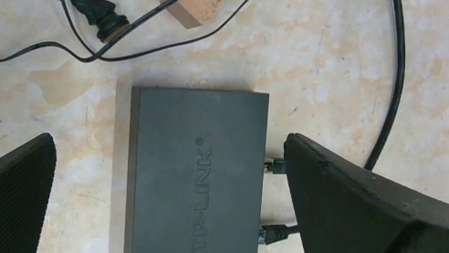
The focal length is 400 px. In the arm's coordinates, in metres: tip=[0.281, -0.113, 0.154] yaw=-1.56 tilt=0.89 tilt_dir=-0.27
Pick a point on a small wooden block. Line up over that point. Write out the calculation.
Small wooden block: at (194, 8)
Going straight down, the gripper lands at: (107, 115)
Gap right in the picture: about 0.054 m
Gap up in the picture: about 0.072 m
Picture right, in the arm's axes = (cos(yaw), sin(yaw)) = (cos(-1.56), sin(-1.56)) = (0.011, -1.000)
Picture up, in the arm's axes = (-sin(yaw), cos(yaw)) = (1.000, 0.011)
Move = gap right * picture right + gap up * picture up = 0.054 * (0.011, -1.000) + 0.072 * (1.000, 0.011) = (0.073, -0.053) m
Target = tip + move = (0.281, -0.113) + (0.073, -0.053) = (0.354, -0.166) m
Distance to move = sqrt(0.073^2 + (-0.053)^2) = 0.090 m
Lined up already (within 0.02 m)? 0.090 >= 0.02, so no
